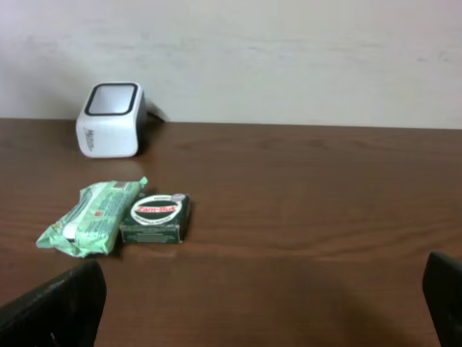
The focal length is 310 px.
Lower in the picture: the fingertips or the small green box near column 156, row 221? the fingertips
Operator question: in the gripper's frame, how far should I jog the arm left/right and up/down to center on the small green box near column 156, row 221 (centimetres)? 10.9cm left; 11.1cm down
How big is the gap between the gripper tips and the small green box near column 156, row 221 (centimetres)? 25.6cm
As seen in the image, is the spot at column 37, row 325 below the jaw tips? yes
